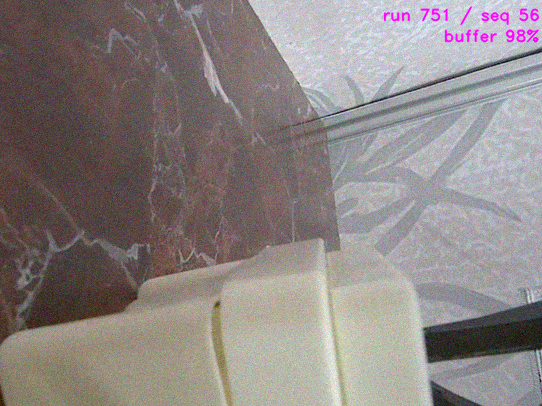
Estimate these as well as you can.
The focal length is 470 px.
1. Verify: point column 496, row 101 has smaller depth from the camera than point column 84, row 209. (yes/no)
No.
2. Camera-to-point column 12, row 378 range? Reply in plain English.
10.3 cm from the camera.
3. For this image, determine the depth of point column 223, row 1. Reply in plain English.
36.0 cm or so.
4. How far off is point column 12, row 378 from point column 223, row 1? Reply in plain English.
About 31.0 cm, straight-line.
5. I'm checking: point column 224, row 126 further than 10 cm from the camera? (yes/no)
Yes.
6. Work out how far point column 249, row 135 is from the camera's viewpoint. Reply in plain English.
Point column 249, row 135 sits about 36.5 cm away.
